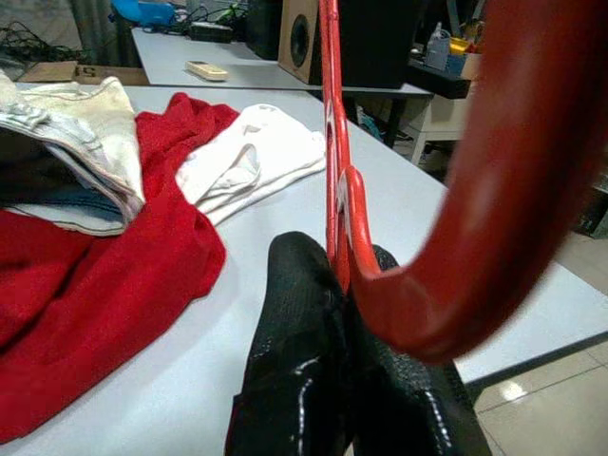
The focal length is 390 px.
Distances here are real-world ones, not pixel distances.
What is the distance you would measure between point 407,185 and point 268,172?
0.580ft

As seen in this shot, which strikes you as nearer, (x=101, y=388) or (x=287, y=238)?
(x=287, y=238)

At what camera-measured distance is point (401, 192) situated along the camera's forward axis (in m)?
0.453

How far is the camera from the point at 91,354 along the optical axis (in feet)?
0.631

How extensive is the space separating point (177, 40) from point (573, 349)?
1221mm

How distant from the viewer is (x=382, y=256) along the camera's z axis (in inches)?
3.05

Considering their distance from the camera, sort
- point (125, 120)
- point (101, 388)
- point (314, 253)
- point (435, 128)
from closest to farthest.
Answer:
point (314, 253), point (101, 388), point (125, 120), point (435, 128)

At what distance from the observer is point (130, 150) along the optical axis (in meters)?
0.346

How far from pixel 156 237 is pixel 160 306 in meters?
0.045

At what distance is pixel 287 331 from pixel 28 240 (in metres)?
0.229

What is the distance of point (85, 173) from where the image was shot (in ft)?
0.771

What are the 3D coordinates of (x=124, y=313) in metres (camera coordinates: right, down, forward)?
(-0.098, 0.048, 0.211)

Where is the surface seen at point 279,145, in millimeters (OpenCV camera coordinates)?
(-30, -98, 473)

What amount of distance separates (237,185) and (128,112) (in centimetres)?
23.5

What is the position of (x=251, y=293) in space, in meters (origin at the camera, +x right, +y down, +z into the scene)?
(-0.037, 0.048, 0.274)

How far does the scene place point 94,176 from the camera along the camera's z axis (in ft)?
0.789

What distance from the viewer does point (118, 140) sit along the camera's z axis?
13.83 inches

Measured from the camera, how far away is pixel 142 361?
214 mm

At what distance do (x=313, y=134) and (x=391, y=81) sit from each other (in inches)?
19.14

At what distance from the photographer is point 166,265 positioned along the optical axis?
0.782 ft

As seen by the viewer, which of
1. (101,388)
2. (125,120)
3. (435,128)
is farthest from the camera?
(435,128)

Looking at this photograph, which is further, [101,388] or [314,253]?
[101,388]

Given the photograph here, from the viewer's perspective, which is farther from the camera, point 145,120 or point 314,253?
point 145,120
